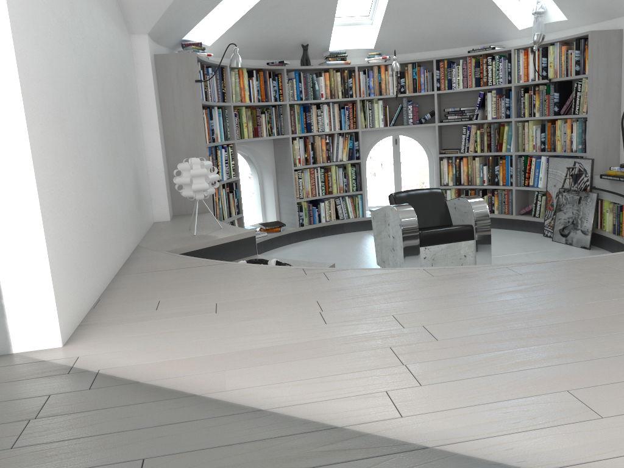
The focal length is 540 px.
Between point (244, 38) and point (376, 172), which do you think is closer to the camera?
point (244, 38)

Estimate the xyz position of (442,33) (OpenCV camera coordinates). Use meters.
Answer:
(1.55, -2.19, 6.42)

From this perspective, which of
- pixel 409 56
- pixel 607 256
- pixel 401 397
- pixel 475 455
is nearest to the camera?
pixel 475 455

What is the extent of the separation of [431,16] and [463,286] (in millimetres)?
4800

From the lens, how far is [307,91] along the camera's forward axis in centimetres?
639

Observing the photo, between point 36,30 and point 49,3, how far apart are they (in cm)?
25

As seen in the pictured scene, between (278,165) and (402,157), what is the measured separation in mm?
26649

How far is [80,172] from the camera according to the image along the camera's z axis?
235cm

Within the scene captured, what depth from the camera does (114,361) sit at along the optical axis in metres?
1.73

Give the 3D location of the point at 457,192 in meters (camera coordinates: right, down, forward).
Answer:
(1.79, -0.31, 6.66)

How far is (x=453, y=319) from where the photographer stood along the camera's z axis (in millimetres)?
1872

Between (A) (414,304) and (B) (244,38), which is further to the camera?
(B) (244,38)

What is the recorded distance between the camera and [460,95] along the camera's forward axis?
263 inches

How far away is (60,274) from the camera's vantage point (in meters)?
1.94

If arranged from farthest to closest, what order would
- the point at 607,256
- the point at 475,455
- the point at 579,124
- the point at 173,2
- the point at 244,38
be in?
the point at 244,38 > the point at 579,124 > the point at 173,2 > the point at 607,256 > the point at 475,455

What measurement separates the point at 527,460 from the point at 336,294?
3.96 feet

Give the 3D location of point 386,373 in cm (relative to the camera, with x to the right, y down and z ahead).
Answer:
(21, 44, 151)

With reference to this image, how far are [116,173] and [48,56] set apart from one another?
1120mm

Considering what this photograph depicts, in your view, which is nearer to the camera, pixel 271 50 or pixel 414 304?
pixel 414 304

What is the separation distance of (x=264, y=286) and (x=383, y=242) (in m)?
2.59

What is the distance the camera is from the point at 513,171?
614cm

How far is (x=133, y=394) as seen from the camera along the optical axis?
150cm

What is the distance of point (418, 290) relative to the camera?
221 cm
